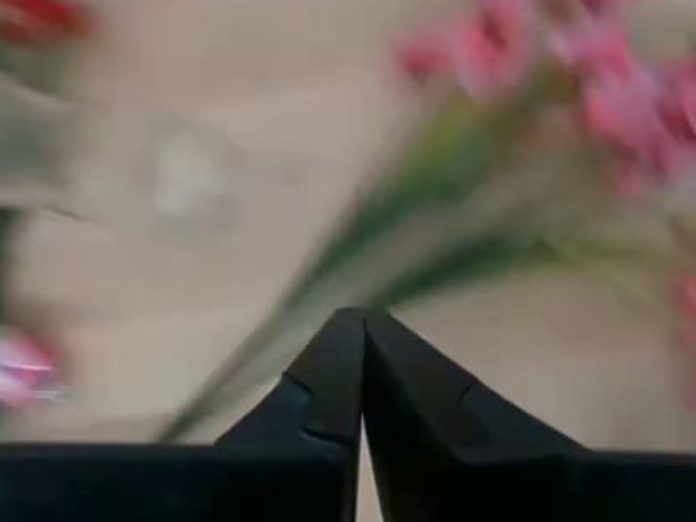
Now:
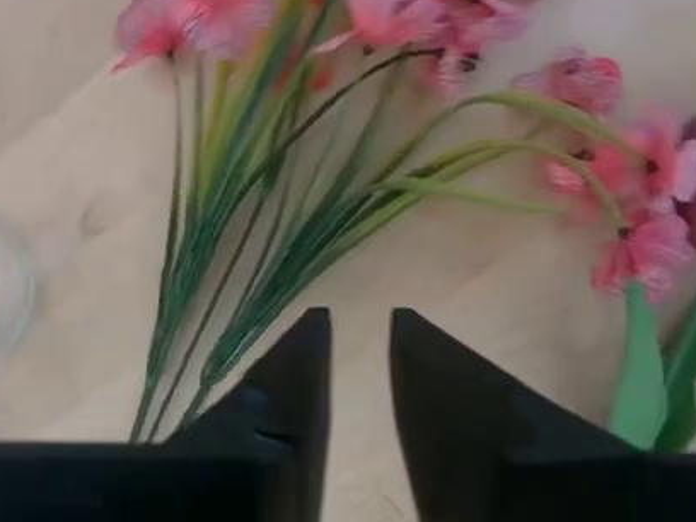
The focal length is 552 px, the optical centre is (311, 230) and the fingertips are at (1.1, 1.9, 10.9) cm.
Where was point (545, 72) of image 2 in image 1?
out of view
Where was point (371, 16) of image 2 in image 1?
[603, 105]
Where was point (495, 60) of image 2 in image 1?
[681, 184]
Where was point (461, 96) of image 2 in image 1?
[639, 201]
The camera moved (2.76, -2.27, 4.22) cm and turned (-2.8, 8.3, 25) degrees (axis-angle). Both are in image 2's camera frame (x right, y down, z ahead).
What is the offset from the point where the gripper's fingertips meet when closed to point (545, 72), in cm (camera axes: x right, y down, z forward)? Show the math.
Match in image 1: out of view, so can't triangulate
Depth ≈ 18.8 cm
Right of the camera = (x - centre x) * depth / focal length = (545 - 311) * 18.8 / 552 = 8.0 cm
Down from the camera = (y - centre y) * depth / focal length = (72 - 230) * 18.8 / 552 = -5.4 cm
From the fingertips = (right, down, depth) - fingertips = (8.0, -5.4, 18.8) - (1.1, 1.9, 10.9) = (6.9, -7.3, 7.9) cm
If I closed now, would that point be between the fingertips? no
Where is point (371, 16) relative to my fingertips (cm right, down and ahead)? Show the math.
Match in image 1: (603, 105)
Lens distortion: small
Corrected for the turn = (603, 105) rotated by (2.8, -8.3, -25) degrees = (433, -7)
Shift in x = 433 - 371 = 62 px
Pixels from centre = 433 - 311 = 122 px
Depth = (focal length * move right - pixels from centre * move ahead) / shift = (552 * 2.76 - 122 * 4.22) / 62 = (1523.52 - 514.84) / 62 = 1008.68 / 62 = 16.3 cm
Right of the camera = (x - centre x) * depth / focal length = (371 - 311) * 16.3 / 552 = 1.8 cm
Down from the camera = (y - centre y) * depth / focal length = (16 - 230) * 16.3 / 552 = -6.3 cm
From the fingertips = (right, down, depth) - fingertips = (1.8, -6.3, 16.3) - (1.1, 1.9, 10.9) = (0.7, -8.2, 5.4) cm
If I closed now, would that point be between the fingertips? no
